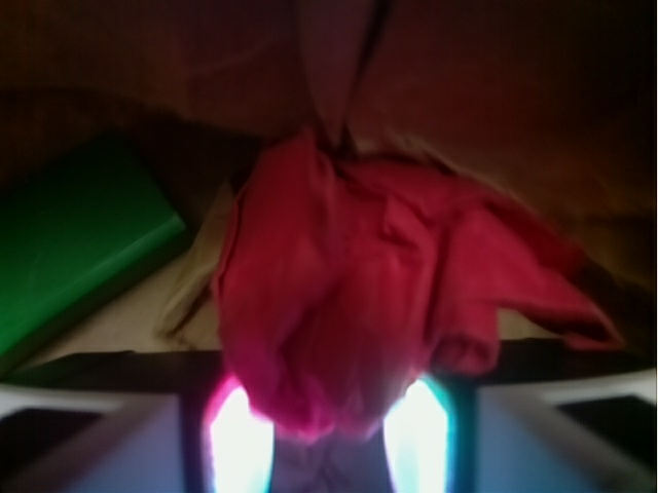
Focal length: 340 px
Q1. For this image, determine the depth of pixel <144, 146>.
A1. 9.1 cm

Q2. For this image, determine the depth of the green block at <72, 236>.
A2. 7.7 cm

Q3. For this image, determine the depth of pixel <125, 214>.
A3. 8.0 cm

Q4. For this image, determine the depth of pixel <105, 259>.
A4. 7.7 cm

Q5. For this image, determine the depth of pixel <97, 223>.
A5. 7.9 cm

Q6. For this image, determine the depth of pixel <152, 193>.
A6. 8.2 cm

Q7. Work out how far pixel <137, 203> is from the camera's viewpoint.
A7. 8.1 cm

Q8. Checking: how far is pixel <137, 203> from the green block at <72, 236>?
A8. 1.7 cm

